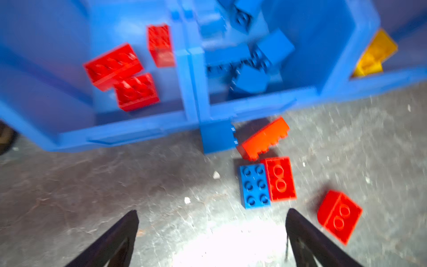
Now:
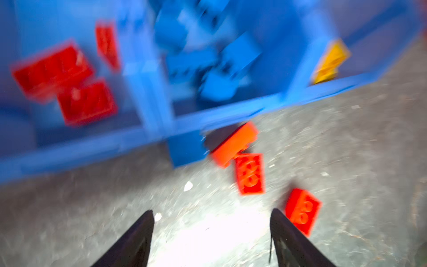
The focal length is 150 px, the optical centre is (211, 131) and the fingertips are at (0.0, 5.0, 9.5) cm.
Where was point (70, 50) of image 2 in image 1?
[127, 48]
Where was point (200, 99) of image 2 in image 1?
[233, 92]
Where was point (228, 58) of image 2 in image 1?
[260, 53]
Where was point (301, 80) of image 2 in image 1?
[342, 70]
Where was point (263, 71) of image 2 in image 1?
[296, 67]
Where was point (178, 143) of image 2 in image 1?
[211, 130]
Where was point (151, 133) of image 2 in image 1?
[189, 116]
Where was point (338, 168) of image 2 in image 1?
[385, 175]
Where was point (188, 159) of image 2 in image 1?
[219, 147]
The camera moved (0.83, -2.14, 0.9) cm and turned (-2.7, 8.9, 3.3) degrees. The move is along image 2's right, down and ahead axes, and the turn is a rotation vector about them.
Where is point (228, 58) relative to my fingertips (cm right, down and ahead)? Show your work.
Match in image 1: (260, 53)
Lens distortion: small
Corrected for the turn = (260, 53) rotated by (2.7, -8.9, -3.3) degrees = (232, 45)
Shift in y = 45 - 58 = -13 px
Pixels from centre = 45 - 131 = -86 px
Depth = (focal length * move down - pixels from centre * move ahead) / shift = (150 * (-2.14) - (-86) * 0.9) / (-13) = (-321 - (-77.4)) / (-13) = -243.6 / (-13) = 18.7 cm
Right of the camera: about 2.0 cm
Down from the camera: about -8.7 cm
Offset = (right, down, depth) - fingertips = (2.0, -8.7, 18.7) - (0.0, 5.0, 9.5) = (2.0, -13.7, 9.2) cm
Between the fingers? no
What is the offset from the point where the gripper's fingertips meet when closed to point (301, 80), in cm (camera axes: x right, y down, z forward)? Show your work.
Match in image 1: (342, 70)
Lens distortion: small
Corrected for the turn = (342, 70) rotated by (2.7, -8.9, -3.3) degrees = (304, 63)
Shift in y = 63 - 80 = -17 px
Pixels from centre = 63 - 131 = -68 px
Depth = (focal length * move down - pixels from centre * move ahead) / shift = (150 * (-2.14) - (-68) * 0.9) / (-17) = (-321 - (-61.2)) / (-17) = -259.8 / (-17) = 15.3 cm
Right of the camera: about 9.1 cm
Down from the camera: about -4.9 cm
Offset = (right, down, depth) - fingertips = (9.1, -4.9, 15.3) - (0.0, 5.0, 9.5) = (9.1, -9.9, 5.8) cm
Between the fingers? no
